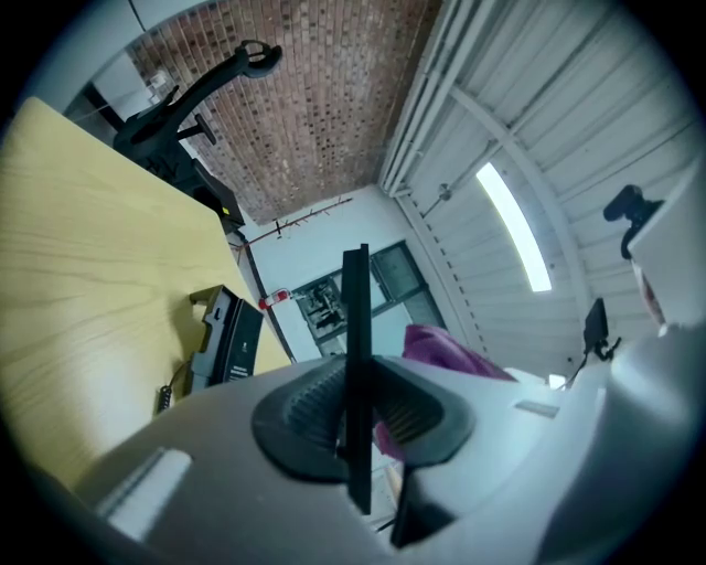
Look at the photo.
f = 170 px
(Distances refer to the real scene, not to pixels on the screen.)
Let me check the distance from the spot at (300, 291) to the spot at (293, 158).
Roughly 1.69 m.
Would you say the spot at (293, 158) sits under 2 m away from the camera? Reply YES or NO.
YES.
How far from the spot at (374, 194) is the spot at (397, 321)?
Roughly 2.03 m.
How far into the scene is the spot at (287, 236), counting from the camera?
Roughly 2.29 m.
